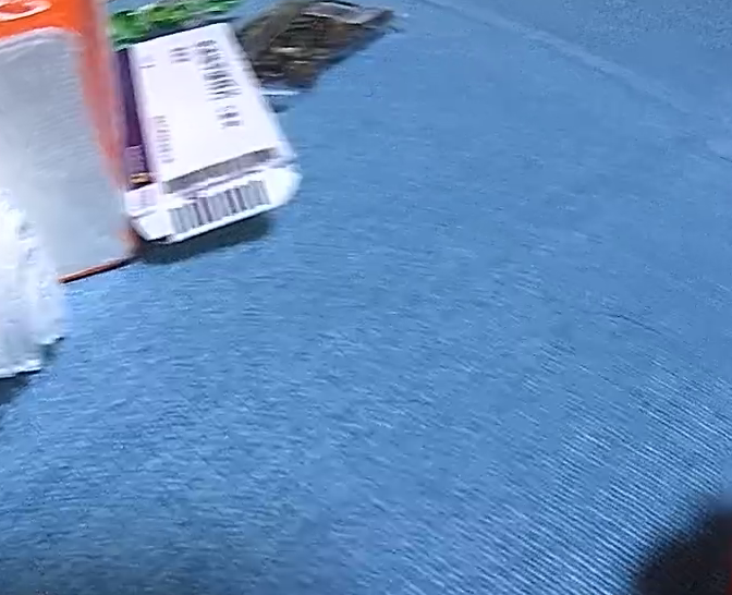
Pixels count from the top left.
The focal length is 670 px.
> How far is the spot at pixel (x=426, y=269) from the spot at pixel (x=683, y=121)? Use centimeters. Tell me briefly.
About 14 cm.
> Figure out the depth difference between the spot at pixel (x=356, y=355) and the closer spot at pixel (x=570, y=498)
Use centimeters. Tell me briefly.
3 cm more distance.
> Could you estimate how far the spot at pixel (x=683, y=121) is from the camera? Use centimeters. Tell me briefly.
Close to 24 cm.
